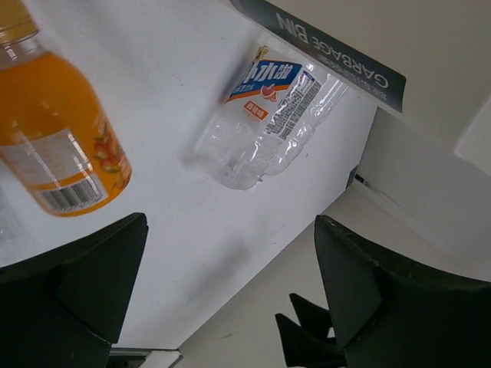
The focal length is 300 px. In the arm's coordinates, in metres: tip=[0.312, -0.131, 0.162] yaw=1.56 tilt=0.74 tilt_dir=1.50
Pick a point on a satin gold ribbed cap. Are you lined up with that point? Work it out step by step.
Satin gold ribbed cap: pixel (18, 24)
Going straight down, the gripper lands at: (94, 87)
Error right in the picture ≈ -0.028 m
Error up in the picture ≈ 0.065 m
Picture right, in the arm's axes = (cos(yaw), sin(yaw)) = (cos(1.56), sin(1.56)) = (0.011, 1.000)
Picture up, in the arm's axes = (-sin(yaw), cos(yaw)) = (-1.000, 0.011)
Move = error right × picture right + error up × picture up = -0.028 × (0.011, 1.000) + 0.065 × (-1.000, 0.011) = (-0.065, -0.027) m
Goal = tip + move = (0.312, -0.131) + (-0.065, -0.027) = (0.247, -0.158) m
Length of the move = √((-0.065)² + (-0.027)²) = 0.070 m
Lined up (within 0.02 m)? 0.070 ≥ 0.02, so no
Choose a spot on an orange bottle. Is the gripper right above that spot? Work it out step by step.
Orange bottle: pixel (60, 146)
Going straight down, the gripper lands at: (94, 87)
Error right in the picture ≈ -0.042 m
Error up in the picture ≈ 0.018 m, ignoring height (the point only appears below the landing spot because of the viewpoint)
Picture right, in the arm's axes = (cos(yaw), sin(yaw)) = (cos(1.56), sin(1.56)) = (0.011, 1.000)
Picture up, in the arm's axes = (-sin(yaw), cos(yaw)) = (-1.000, 0.011)
Move = error right × picture right + error up × picture up = -0.042 × (0.011, 1.000) + 0.018 × (-1.000, 0.011) = (-0.018, -0.042) m
Goal = tip + move = (0.312, -0.131) + (-0.018, -0.042) = (0.294, -0.173) m
Length of the move = √((-0.018)² + (-0.042)²) = 0.046 m
Lined up (within 0.02 m)? 0.046 ≥ 0.02, so no
